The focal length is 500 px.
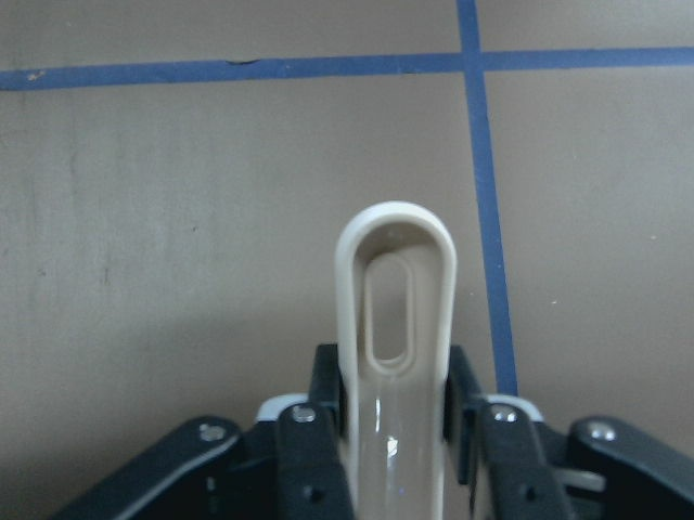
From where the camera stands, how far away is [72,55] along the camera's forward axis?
22.2 centimetres

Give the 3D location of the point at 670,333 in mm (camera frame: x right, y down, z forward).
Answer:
(145, 34, 228)

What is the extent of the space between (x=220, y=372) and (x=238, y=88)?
0.13 metres

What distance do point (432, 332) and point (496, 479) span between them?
65mm

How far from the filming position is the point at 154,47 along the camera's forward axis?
0.23 metres

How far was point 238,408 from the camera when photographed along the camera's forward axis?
0.21m

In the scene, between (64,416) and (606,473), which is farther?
(64,416)

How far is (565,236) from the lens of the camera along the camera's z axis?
22.9 centimetres

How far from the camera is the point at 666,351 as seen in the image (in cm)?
22.7

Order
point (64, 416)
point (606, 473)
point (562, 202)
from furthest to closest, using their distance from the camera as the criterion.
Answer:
1. point (562, 202)
2. point (64, 416)
3. point (606, 473)

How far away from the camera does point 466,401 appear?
120 mm

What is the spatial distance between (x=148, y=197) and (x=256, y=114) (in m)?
0.06

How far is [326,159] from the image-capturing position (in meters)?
0.23

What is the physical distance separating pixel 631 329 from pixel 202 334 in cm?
19.1

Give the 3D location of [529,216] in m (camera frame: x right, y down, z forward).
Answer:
(0.081, -0.019, 0.229)

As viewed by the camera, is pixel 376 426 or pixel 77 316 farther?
pixel 77 316

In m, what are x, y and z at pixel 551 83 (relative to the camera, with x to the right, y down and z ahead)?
(0.095, -0.083, 0.238)

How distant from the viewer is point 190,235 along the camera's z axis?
0.22m

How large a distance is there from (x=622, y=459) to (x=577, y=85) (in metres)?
0.20

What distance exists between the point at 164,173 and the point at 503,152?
15.3 cm

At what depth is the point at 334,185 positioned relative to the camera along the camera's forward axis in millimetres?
224

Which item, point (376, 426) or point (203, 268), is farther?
point (203, 268)

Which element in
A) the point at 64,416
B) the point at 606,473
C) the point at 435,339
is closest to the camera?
the point at 606,473
